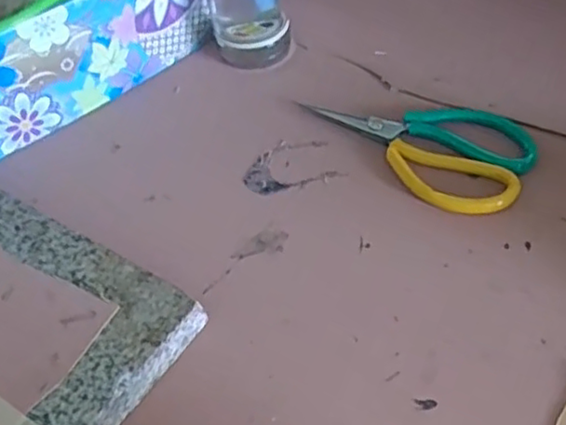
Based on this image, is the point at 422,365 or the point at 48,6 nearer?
the point at 422,365

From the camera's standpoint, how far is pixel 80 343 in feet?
1.29

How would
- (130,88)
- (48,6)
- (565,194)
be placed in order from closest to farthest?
(565,194), (48,6), (130,88)

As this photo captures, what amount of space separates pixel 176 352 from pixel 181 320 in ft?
0.07

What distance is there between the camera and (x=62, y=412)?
14.33 inches

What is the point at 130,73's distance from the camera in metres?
0.59

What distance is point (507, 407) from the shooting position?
0.36m

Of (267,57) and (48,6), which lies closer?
(48,6)

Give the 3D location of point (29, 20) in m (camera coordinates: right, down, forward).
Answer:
(-0.194, -0.146, 0.508)

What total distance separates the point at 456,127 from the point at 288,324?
8.26 inches

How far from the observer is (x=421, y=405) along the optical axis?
370mm

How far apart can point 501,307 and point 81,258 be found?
274 millimetres

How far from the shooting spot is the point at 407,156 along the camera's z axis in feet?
1.62

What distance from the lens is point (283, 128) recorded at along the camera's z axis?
0.54 meters

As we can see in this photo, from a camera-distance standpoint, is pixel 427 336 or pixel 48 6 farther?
pixel 48 6

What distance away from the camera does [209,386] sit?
39.1 centimetres

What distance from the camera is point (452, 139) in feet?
1.64

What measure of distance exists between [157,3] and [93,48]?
0.07m

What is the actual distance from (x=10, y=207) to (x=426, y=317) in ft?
0.99

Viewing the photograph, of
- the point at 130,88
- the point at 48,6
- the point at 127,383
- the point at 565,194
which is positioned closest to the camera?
the point at 127,383

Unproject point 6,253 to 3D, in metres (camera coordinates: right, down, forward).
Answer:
(-0.184, 0.028, 0.444)

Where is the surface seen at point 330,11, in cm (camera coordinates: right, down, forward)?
(4.5, -18.9, 61.4)

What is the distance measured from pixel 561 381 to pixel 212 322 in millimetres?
213
